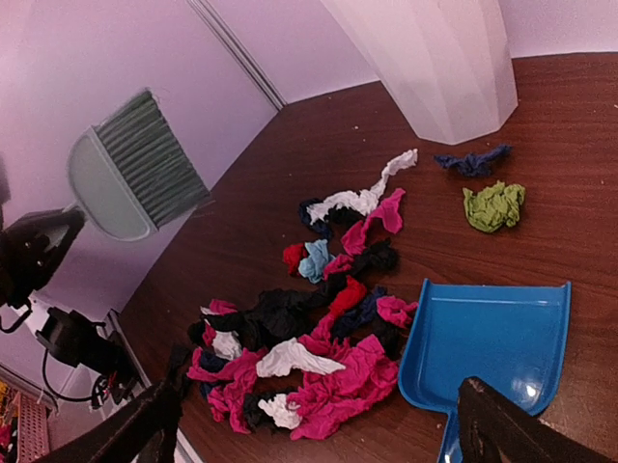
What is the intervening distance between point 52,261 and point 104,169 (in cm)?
10.6

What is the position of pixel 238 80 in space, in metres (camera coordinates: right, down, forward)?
(-0.210, -0.418, 0.839)

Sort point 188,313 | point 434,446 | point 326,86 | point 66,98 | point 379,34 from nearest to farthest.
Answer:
1. point 434,446
2. point 379,34
3. point 188,313
4. point 66,98
5. point 326,86

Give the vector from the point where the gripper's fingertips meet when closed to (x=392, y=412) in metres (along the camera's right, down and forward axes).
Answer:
(0.059, 0.087, 0.130)

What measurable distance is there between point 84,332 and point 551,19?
0.897 m

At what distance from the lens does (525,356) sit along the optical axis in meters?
0.190

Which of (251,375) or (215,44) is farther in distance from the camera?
(215,44)

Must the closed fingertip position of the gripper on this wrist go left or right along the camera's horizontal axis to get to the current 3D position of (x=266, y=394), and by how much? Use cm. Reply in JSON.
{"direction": "left", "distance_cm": 4.7}

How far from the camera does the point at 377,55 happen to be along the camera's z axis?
329 millimetres

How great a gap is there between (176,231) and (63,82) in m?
0.450

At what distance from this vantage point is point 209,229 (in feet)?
2.030

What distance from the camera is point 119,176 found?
257 millimetres

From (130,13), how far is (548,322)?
0.960 metres

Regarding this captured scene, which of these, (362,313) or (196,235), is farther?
(196,235)

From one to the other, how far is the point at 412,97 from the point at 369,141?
146mm

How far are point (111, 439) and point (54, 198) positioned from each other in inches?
28.25

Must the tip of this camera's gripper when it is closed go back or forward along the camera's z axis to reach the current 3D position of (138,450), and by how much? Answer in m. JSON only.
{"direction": "back", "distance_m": 0.026}

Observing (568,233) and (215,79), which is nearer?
(568,233)

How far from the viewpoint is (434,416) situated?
0.202 metres

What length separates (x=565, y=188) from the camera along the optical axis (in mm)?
250

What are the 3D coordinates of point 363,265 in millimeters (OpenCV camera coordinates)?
(49, 35, 318)

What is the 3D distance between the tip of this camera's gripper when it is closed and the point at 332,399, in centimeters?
16.8

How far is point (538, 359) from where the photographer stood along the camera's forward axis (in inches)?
7.20

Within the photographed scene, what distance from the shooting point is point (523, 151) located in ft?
1.008

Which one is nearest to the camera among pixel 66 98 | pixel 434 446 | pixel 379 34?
pixel 434 446

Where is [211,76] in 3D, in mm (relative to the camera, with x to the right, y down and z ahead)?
(-272, -408, 781)

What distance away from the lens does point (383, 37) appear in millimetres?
295
